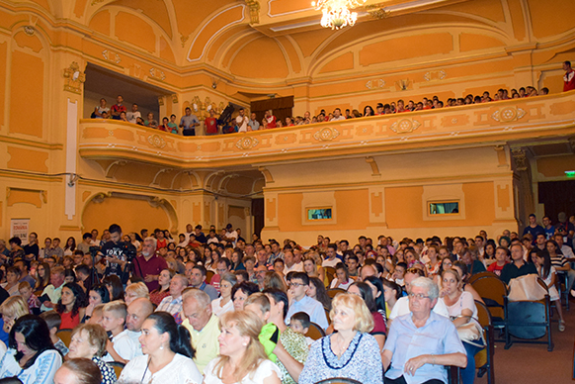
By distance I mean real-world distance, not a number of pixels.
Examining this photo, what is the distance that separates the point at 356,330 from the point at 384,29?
49.3 feet

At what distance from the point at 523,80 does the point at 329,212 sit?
21.9 feet

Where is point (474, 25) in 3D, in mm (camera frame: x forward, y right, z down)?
(15412, 5640, -5013)

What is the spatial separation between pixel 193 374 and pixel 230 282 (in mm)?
1894

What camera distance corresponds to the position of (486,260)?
872 cm

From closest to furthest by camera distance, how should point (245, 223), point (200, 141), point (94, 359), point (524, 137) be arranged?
1. point (94, 359)
2. point (524, 137)
3. point (200, 141)
4. point (245, 223)

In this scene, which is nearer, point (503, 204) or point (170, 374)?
point (170, 374)

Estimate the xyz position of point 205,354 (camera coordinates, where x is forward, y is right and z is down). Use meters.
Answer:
(3.83, -0.59, 1.19)

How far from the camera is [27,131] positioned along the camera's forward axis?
12.5 meters

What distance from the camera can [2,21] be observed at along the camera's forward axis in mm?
12010

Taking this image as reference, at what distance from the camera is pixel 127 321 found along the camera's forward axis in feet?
13.1

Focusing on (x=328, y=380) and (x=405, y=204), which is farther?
(x=405, y=204)

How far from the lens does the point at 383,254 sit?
8899 mm

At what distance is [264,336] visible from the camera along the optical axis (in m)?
3.03

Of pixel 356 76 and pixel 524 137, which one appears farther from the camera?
pixel 356 76

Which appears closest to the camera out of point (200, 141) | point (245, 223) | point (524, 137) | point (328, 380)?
point (328, 380)

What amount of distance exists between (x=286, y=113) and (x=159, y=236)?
22.0 ft

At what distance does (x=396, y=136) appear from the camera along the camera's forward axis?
1341 cm

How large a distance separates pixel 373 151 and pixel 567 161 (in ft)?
19.6

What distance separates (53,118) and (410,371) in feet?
40.2

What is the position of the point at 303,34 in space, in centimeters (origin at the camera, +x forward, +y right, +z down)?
(1711, 54, -521)

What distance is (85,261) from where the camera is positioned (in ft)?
30.2

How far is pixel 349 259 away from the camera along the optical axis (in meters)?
6.82
